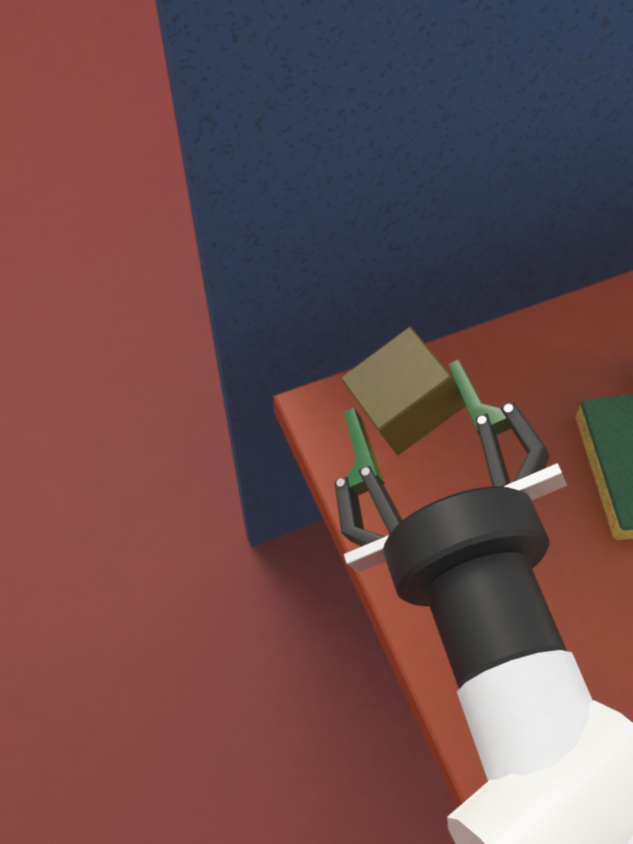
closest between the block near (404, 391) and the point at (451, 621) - the point at (451, 621)
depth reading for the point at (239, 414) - 40 inches
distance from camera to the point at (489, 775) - 16 inches
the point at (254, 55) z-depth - 25 inches
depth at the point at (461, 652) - 17 inches
